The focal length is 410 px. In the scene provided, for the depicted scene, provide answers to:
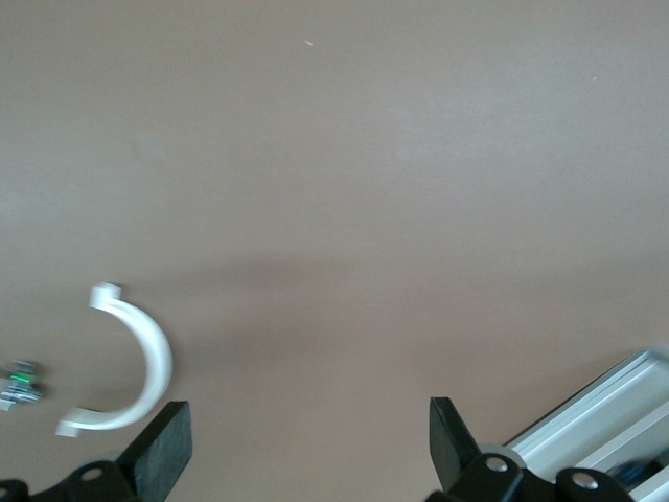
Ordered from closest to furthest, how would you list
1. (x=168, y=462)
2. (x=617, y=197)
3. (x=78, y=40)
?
(x=168, y=462)
(x=78, y=40)
(x=617, y=197)

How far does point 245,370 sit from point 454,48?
1.457 ft

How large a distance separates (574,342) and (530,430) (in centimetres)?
12.3

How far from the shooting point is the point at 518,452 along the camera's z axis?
1.627 ft

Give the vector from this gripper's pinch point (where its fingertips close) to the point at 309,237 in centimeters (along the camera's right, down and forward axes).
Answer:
(-2.2, -8.3, 30.8)

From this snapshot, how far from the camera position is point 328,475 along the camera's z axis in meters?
0.517

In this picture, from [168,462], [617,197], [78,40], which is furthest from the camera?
[617,197]

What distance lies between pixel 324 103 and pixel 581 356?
0.436 metres

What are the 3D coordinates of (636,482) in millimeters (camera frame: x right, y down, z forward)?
(310, 236, 419)

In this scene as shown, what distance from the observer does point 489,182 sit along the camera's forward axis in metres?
0.466

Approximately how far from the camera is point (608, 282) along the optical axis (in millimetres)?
485

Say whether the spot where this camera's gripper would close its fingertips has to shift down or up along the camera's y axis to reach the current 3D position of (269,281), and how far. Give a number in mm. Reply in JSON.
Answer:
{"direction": "up", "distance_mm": 31}

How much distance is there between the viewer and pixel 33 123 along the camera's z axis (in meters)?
0.449

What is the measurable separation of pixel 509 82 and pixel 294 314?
361 millimetres

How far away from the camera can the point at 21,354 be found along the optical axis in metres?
0.488

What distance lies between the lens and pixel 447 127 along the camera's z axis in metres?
0.456

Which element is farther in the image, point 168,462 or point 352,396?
point 352,396

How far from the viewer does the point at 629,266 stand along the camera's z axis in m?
0.483

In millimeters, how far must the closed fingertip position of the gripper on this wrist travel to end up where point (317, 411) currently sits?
365

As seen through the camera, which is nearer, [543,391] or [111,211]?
[111,211]

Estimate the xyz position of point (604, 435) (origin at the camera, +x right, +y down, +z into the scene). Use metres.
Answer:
(0.309, 0.208, 0.464)

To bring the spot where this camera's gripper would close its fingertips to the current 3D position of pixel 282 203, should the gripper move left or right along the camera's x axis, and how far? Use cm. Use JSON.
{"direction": "left", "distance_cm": 5.3}

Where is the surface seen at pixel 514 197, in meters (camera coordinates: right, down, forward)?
(0.205, -0.068, 0.468)

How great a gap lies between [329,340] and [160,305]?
20.7 cm

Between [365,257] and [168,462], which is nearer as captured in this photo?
[168,462]

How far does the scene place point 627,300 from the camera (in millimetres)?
489

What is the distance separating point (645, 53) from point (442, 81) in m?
0.227
